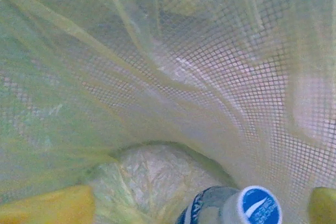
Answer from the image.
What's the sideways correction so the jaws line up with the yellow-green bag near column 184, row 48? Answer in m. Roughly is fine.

left: 0.01 meters

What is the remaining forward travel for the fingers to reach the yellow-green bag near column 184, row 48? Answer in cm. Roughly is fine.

8 centimeters

